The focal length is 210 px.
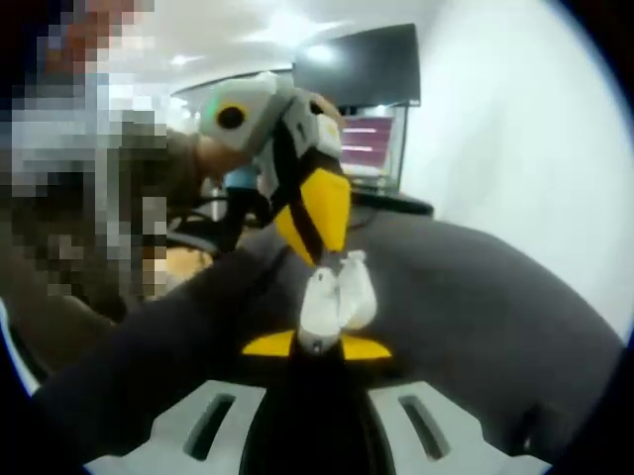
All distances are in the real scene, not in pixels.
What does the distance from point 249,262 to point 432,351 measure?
0.19 m

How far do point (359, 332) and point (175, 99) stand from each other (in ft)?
13.76

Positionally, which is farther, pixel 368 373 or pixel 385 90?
pixel 385 90

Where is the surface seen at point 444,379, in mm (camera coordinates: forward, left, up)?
(88, -75, -84)

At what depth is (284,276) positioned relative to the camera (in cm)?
20.0

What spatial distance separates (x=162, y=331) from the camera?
0.332 ft

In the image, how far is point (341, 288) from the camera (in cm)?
11.6

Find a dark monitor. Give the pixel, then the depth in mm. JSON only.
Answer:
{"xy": [369, 65], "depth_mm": 578}

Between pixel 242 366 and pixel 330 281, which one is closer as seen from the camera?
pixel 242 366

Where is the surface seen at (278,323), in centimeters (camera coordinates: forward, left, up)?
(13.6, 2.7, -5.8)

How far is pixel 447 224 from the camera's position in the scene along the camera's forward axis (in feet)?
2.01

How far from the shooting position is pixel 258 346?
89 millimetres

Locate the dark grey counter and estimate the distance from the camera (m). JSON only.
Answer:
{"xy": [475, 297], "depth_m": 0.181}

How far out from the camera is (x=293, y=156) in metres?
0.14

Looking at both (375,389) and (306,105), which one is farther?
(306,105)

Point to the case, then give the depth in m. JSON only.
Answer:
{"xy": [338, 294], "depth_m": 0.116}

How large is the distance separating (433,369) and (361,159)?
77.6cm

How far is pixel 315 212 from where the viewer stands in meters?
0.12

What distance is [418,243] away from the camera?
13.89 inches

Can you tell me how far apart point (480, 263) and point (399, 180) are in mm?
2277
